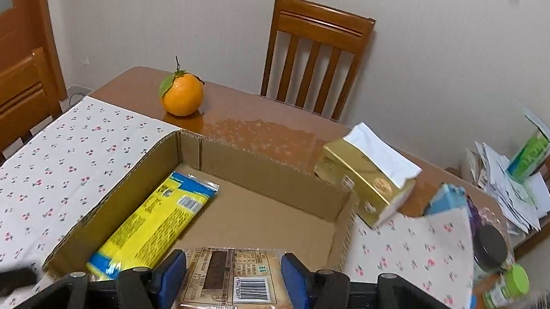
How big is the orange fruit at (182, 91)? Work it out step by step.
Real size ≈ 8.2 cm
Edges: (167, 111), (195, 75)
Size in the image = sqrt((195 - 167)^2 + (111 - 75)^2) = 46 px
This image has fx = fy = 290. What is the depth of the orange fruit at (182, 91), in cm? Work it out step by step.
Distance from the camera = focal length * real size / size in the image = 290 * 8.2 / 46 = 51.7 cm
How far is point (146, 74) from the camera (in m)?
0.629
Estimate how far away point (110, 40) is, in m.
1.444
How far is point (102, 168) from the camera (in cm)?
41.6
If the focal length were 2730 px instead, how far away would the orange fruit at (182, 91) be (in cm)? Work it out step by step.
Distance from the camera = focal length * real size / size in the image = 2730 * 8.2 / 46 = 486.7 cm
